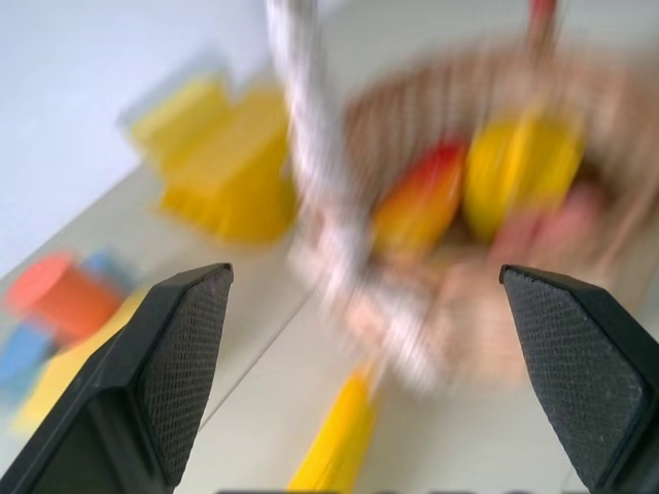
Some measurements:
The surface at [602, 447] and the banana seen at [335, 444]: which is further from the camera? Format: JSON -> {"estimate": "banana seen at [335, 444]"}
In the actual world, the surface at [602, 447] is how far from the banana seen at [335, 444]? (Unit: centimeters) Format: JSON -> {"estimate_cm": 16.0}
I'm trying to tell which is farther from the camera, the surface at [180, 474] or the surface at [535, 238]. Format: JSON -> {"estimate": "surface at [535, 238]"}
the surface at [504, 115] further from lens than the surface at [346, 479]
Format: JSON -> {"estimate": true}
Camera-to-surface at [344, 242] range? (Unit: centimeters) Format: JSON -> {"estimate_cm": 17.0}
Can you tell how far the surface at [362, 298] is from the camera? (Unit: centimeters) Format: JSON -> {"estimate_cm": 17.9}
